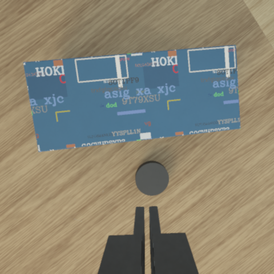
From the camera's viewpoint, the farther of the cap at <152, 178> and the box at <133, 96> is the cap.
Of pixel <155, 109> and pixel <99, 23>, the shallower in depth is pixel <155, 109>.
Pixel <165, 181> appears at a camera distance of 25.4 centimeters.
